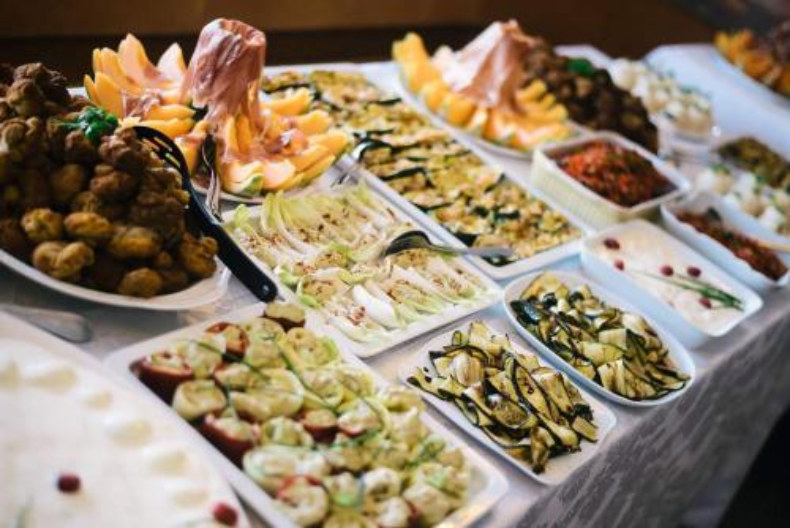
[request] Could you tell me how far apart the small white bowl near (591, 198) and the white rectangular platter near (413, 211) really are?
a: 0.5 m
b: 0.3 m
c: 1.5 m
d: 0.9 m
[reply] b
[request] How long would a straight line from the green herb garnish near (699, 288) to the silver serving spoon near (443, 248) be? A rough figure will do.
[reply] 0.4 m
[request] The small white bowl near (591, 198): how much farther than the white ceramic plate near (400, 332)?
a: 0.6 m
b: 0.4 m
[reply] b
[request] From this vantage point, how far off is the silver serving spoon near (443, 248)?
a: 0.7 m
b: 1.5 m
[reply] b
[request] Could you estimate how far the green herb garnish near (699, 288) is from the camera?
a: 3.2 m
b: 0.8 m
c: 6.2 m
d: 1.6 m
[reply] d
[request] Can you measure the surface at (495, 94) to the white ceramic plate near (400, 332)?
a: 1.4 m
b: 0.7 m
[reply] b
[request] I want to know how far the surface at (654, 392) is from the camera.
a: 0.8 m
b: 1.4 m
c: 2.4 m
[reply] b
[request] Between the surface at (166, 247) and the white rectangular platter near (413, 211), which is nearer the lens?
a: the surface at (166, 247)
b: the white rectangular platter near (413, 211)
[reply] a
